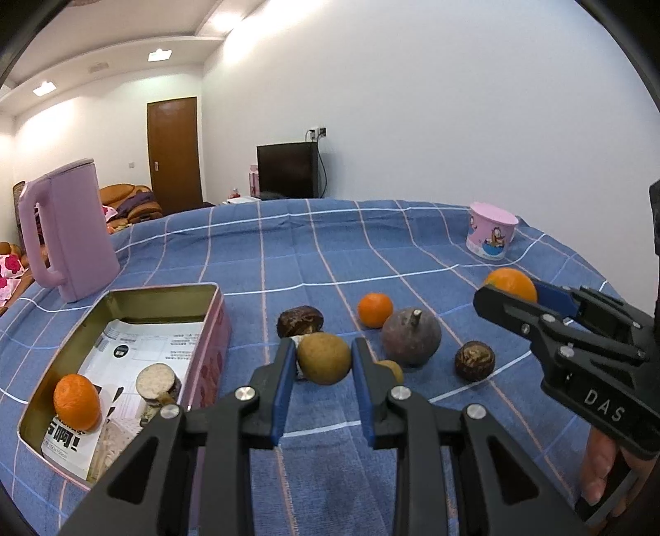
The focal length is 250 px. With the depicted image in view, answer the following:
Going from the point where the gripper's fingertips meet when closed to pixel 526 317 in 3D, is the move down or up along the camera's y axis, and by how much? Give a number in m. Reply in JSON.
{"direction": "up", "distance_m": 0.018}

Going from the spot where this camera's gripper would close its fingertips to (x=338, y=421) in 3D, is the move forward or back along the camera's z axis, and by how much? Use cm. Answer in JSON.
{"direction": "forward", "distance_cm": 2.1}

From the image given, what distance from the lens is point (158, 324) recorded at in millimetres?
229

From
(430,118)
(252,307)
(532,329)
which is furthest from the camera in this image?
(430,118)

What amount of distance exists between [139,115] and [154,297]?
4364 millimetres

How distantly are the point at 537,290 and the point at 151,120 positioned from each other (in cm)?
458.8

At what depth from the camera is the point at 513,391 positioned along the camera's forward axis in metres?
0.15

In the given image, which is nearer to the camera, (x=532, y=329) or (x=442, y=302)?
(x=532, y=329)

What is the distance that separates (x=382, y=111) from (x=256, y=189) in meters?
1.45

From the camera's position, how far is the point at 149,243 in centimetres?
38.1

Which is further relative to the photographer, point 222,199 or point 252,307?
point 222,199

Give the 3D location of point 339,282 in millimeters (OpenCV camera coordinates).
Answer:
(21, 0, 314)

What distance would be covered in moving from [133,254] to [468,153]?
1250mm

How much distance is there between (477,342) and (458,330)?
0.04 meters

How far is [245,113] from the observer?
7.197 feet

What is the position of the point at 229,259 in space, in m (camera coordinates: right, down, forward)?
(-0.142, -0.034, 0.367)

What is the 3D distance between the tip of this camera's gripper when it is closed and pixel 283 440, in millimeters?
72

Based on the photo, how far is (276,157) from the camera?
5.790 feet

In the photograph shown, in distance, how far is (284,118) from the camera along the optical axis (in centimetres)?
177.2

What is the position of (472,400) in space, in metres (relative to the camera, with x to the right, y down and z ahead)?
(0.118, 0.093, 0.157)

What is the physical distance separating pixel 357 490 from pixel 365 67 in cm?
169.1

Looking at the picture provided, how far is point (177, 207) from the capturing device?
363.4 centimetres

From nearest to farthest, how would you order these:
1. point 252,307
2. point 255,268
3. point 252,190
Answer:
point 252,307, point 255,268, point 252,190

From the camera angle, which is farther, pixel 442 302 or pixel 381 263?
pixel 381 263

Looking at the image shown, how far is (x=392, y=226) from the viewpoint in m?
0.44

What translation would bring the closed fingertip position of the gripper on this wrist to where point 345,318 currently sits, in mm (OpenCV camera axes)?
(23, 2, 121)

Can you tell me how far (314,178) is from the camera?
5.176 feet
